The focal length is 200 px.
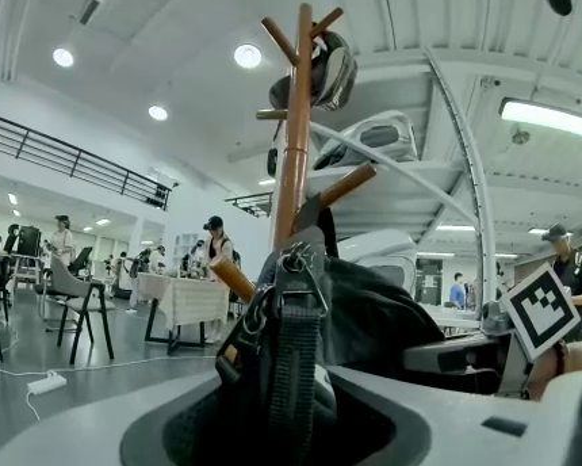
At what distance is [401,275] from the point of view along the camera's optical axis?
1.667ft

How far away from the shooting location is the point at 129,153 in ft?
14.843

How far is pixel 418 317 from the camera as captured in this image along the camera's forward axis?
18.3cm

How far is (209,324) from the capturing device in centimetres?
203.3

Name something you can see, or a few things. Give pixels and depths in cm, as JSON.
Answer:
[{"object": "bag", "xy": [295, 347], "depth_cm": 8.4}]

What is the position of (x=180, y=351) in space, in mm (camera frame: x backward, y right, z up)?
(-1631, -1096, -1159)

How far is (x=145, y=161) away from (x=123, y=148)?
2.391 feet

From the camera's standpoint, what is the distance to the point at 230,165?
5.804 meters

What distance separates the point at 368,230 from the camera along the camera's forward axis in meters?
1.213

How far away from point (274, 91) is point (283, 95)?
0.098 feet

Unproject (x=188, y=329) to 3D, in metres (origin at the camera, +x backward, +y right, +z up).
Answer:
(-2.090, -1.234, -1.148)

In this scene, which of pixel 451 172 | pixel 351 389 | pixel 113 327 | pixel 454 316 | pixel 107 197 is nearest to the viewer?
pixel 351 389

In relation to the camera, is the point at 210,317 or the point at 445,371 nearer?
the point at 445,371

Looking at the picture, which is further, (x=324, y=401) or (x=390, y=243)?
(x=390, y=243)

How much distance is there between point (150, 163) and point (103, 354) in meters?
5.678

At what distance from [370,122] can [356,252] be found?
41.7 cm

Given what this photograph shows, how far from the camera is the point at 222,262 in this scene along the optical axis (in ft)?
0.518

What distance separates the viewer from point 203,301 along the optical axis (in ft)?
5.834
